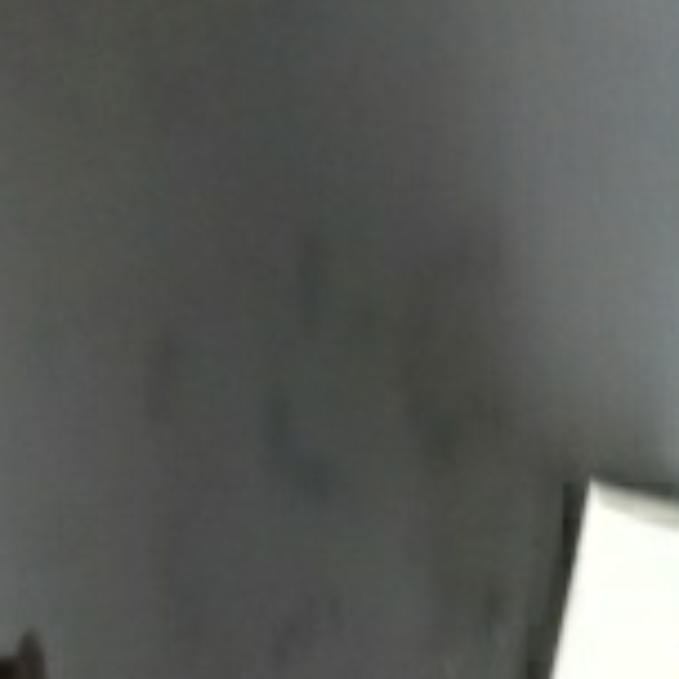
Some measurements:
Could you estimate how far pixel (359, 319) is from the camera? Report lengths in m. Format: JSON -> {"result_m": 0.182}
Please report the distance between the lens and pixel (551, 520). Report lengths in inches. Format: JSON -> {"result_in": 7.9}
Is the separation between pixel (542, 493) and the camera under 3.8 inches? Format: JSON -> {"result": false}
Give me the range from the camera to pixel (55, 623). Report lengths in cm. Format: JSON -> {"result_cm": 18.8}
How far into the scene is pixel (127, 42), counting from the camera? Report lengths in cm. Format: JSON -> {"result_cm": 16.1}
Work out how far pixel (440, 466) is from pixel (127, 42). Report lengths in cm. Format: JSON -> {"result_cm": 10.1}
